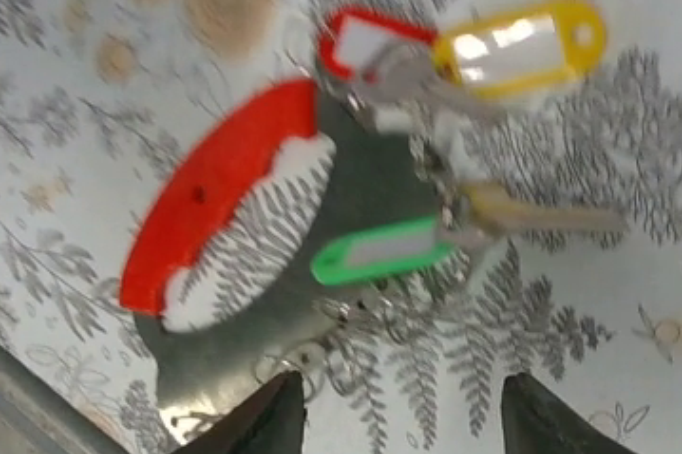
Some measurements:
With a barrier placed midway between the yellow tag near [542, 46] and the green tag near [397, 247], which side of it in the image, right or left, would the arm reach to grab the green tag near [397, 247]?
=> left
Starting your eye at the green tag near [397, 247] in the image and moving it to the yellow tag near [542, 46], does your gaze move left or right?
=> right
